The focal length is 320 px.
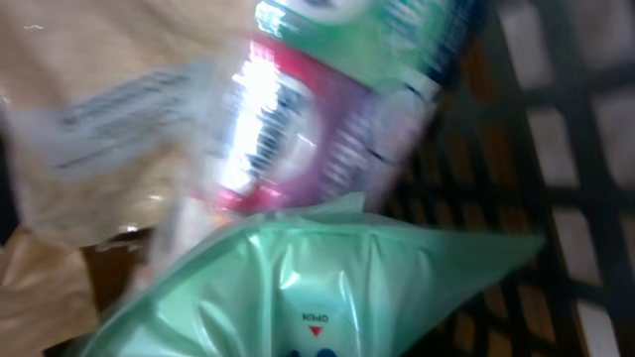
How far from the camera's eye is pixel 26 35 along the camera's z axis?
0.14m

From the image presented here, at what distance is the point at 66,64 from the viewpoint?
13.6 centimetres

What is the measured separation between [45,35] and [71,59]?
1.5 cm

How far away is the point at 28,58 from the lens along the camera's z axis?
0.13 m

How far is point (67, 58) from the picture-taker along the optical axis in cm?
13.7

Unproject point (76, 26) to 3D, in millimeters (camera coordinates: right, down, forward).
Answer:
(-104, -66, 139)

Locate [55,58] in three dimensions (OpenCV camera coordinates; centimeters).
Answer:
(-11.1, -5.1, 13.6)

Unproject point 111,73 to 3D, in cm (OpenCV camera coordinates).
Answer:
(-8.8, -4.5, 13.8)

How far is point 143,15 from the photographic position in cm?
14.6

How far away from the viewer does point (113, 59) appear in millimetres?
140

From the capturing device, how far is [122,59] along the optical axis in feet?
0.46

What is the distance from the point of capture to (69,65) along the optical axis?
136mm

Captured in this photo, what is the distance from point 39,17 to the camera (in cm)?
13.6

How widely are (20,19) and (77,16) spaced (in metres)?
0.02
